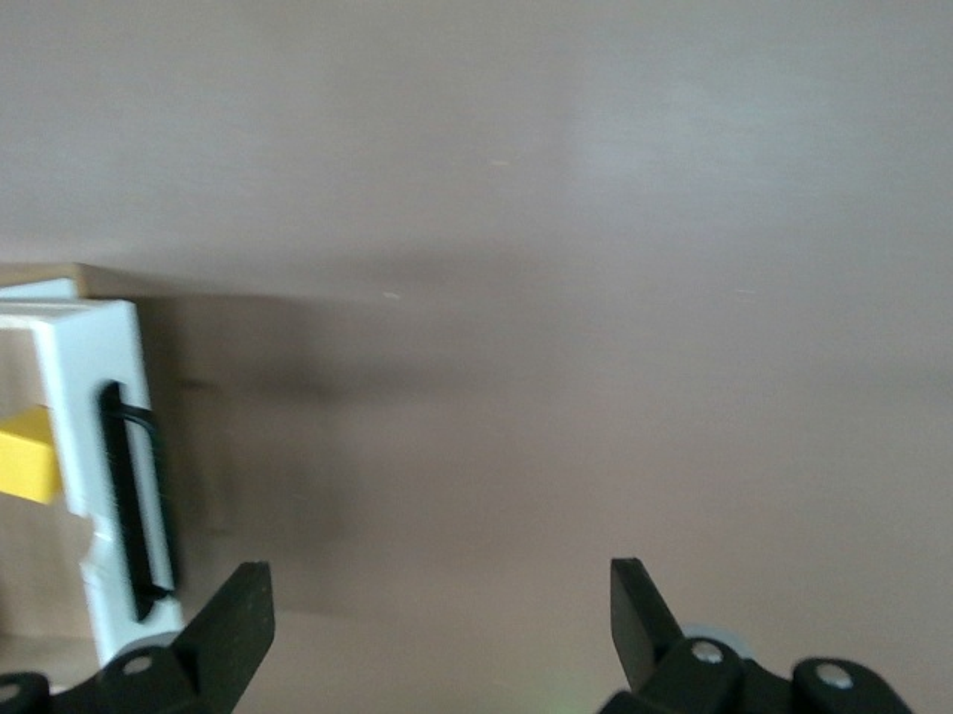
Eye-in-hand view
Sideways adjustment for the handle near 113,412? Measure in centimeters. left: 25.3 centimeters
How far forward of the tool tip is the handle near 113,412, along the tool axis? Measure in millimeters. ~255 millimeters
